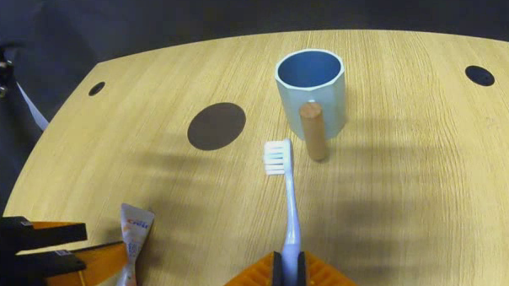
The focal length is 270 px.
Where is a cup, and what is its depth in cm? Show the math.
Pixel: (312, 67)
Endpoints: (280, 95), (344, 93)
Apparent size = sqrt((344 - 280)^2 + (95 - 93)^2) = 64 px
Physical size: about 6.8 cm
Depth = focal length * physical size / apparent size = 270 * 6.8 / 64 = 28.7 cm
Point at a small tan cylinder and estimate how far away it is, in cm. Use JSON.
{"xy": [312, 117], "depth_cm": 24.2}
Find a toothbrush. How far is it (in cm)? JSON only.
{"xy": [278, 147], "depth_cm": 14.7}
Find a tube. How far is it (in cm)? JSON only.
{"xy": [136, 218], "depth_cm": 26.2}
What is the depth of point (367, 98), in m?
0.365
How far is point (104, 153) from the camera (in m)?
0.388
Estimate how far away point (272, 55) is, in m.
0.471
